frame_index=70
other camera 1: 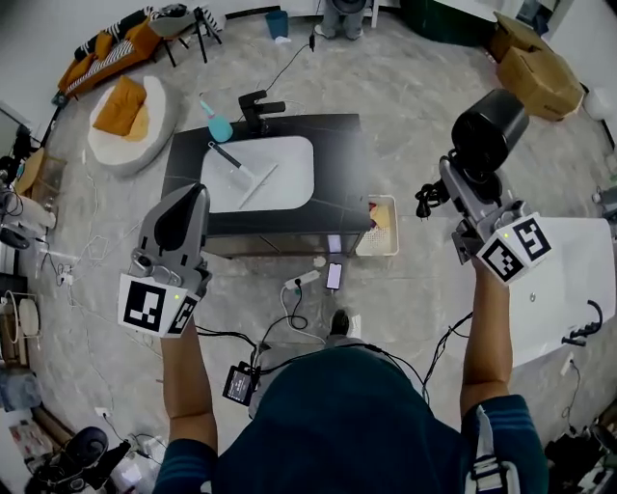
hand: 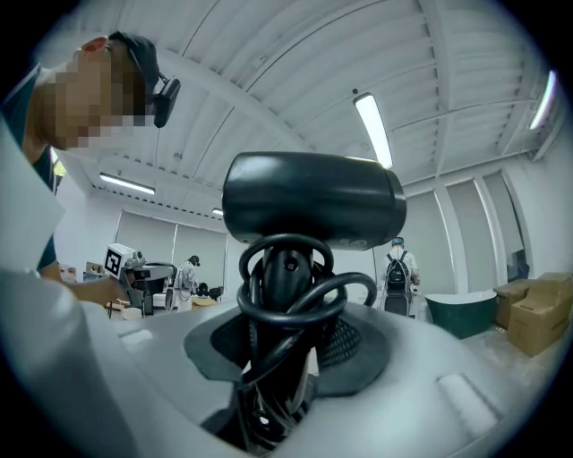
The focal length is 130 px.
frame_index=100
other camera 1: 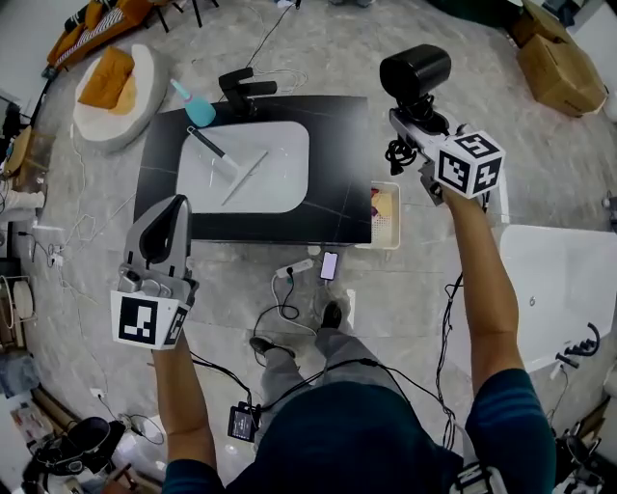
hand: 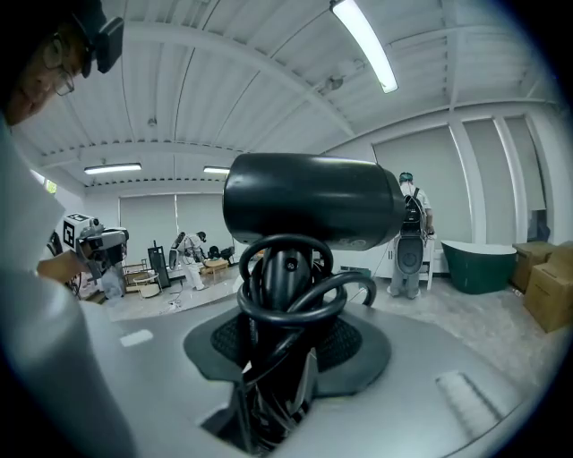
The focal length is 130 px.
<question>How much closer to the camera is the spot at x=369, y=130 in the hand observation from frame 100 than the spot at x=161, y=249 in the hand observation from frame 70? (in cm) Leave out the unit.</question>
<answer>114</answer>
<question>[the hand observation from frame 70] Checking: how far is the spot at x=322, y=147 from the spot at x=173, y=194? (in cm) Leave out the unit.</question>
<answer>334</answer>
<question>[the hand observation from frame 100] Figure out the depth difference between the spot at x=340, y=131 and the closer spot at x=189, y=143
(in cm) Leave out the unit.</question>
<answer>38</answer>
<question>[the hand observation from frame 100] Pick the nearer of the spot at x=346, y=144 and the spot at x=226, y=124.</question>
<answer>spot at x=226, y=124</answer>
